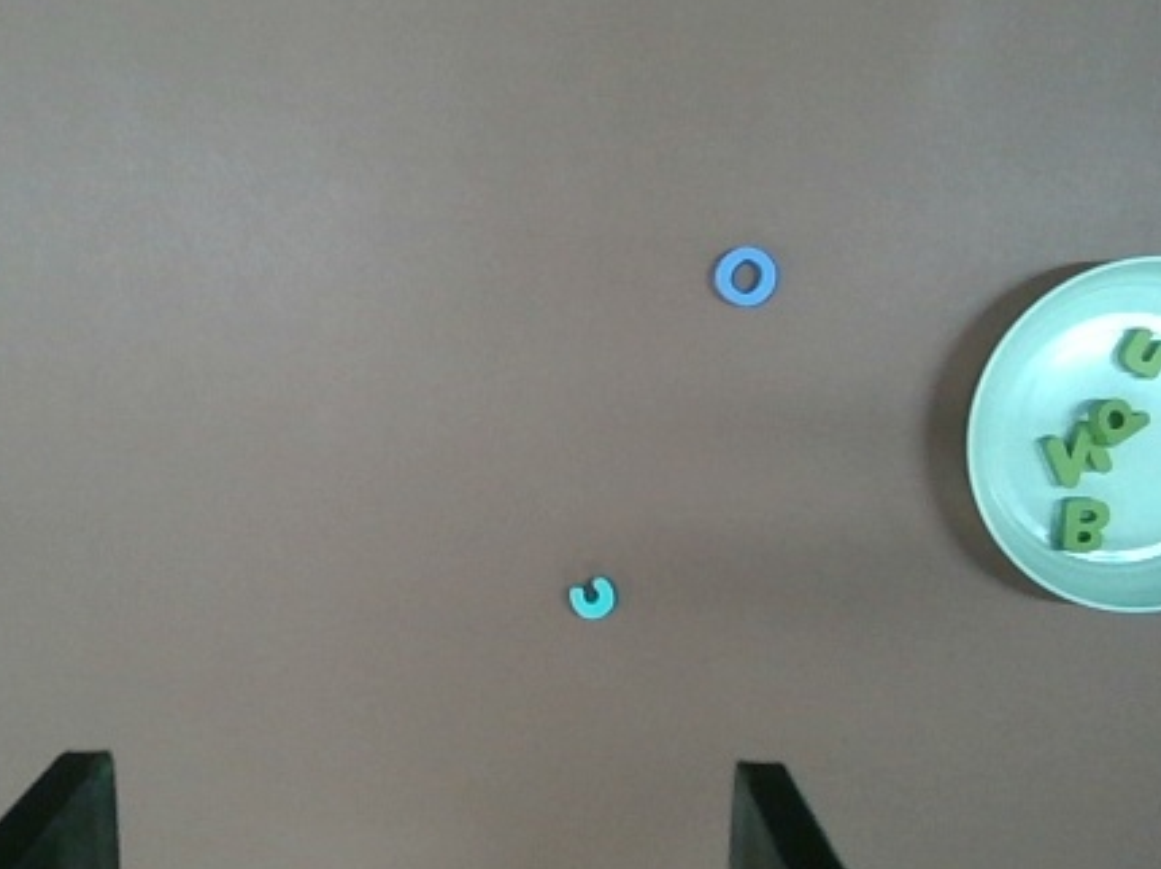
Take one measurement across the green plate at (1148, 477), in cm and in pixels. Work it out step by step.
Physical span ~ 19.8 cm
Opposite edges: (1148, 257), (1148, 611)
Apparent span = 611 - 257 = 354 px
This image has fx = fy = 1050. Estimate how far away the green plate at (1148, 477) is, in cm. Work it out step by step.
Depth = focal length * physical span / apparent span = 1050 * 19.8 / 354 = 58.7 cm
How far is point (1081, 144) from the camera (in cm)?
57.9
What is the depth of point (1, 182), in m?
0.593
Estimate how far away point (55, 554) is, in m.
0.617
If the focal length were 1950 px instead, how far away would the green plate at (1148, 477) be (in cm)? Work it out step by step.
Depth = focal length * physical span / apparent span = 1950 * 19.8 / 354 = 109.1 cm
